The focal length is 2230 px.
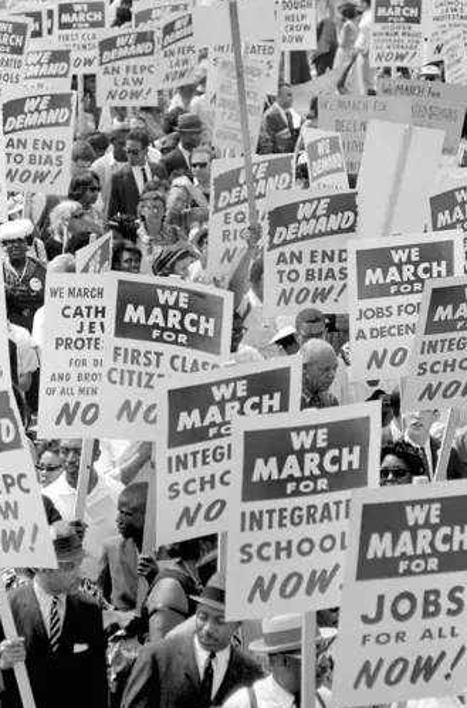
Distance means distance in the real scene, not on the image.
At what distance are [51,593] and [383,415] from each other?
10.7ft

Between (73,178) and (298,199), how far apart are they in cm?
387

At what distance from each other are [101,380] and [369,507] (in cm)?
315

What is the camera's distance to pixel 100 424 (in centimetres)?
1013

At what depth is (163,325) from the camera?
403 inches

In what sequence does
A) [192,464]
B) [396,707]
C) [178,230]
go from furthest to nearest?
[178,230] → [192,464] → [396,707]

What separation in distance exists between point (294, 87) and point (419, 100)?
430 inches

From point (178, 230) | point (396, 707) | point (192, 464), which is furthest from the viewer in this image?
point (178, 230)

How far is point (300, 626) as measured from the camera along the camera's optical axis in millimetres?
7935

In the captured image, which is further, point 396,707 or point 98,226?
point 98,226

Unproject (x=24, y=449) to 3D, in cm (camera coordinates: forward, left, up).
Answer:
(837, 78, -36)

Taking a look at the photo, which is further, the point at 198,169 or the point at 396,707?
the point at 198,169

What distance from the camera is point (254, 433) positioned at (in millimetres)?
7773

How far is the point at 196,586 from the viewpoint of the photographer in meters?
9.10

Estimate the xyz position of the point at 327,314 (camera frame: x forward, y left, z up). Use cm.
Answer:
(1296, -54, 23)

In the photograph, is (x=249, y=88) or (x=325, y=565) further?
(x=249, y=88)

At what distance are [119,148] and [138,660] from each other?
32.6 feet

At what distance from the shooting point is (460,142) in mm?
17194

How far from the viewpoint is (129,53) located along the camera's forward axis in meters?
19.0

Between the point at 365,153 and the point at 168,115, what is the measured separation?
6105 millimetres

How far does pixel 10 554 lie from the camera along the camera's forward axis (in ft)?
27.2

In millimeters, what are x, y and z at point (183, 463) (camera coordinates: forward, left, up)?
(8830, 196, -432)

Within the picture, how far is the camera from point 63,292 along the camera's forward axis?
10417mm
